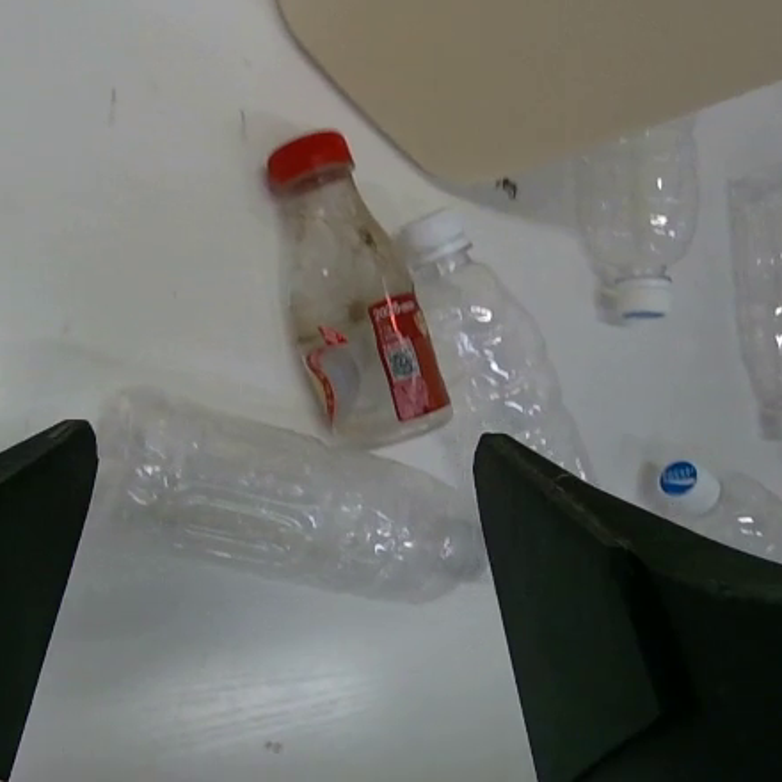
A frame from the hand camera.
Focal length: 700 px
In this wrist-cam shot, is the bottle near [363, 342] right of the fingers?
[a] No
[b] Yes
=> b
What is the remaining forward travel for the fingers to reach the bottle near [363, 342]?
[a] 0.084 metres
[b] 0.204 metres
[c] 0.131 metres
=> c
